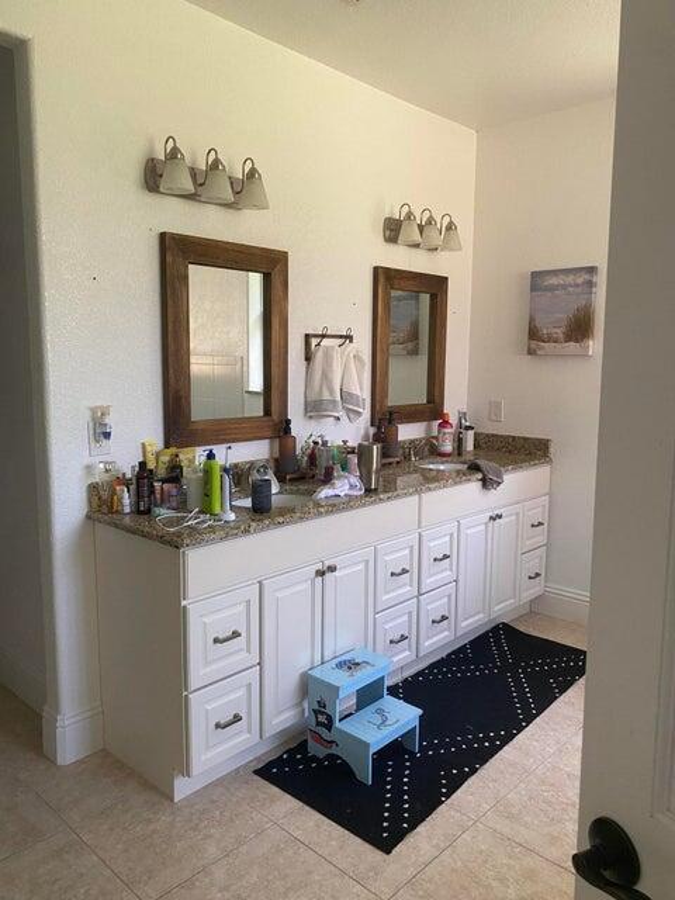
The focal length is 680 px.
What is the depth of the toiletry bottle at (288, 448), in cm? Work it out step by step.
Endpoints: (287, 417), (287, 477)
Actual span ≈ 26.2 cm
Apparent span = 477 - 417 = 60 px
Distance from the camera = focal length · actual span / apparent span = 680 · 26.2 / 60 = 296.9 cm
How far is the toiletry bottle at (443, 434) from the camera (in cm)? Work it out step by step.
Endpoints: (446, 412), (444, 456)
Actual span ≈ 24.7 cm
Apparent span = √((446 - 444)² + (456 - 412)²) = 44 px
Distance from the camera = focal length · actual span / apparent span = 680 · 24.7 / 44 = 381.7 cm
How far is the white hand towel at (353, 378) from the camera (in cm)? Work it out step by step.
Endpoints: (353, 344), (353, 421)
Actual span ≈ 36.6 cm
Apparent span = 421 - 344 = 77 px
Distance from the camera = focal length · actual span / apparent span = 680 · 36.6 / 77 = 323.2 cm
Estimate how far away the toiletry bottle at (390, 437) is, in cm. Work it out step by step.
Endpoints: (388, 411), (392, 458)
Actual span ≈ 24.5 cm
Apparent span = √((392 - 388)² + (458 - 411)²) = 47 px
Distance from the camera = focal length · actual span / apparent span = 680 · 24.5 / 47 = 354.5 cm
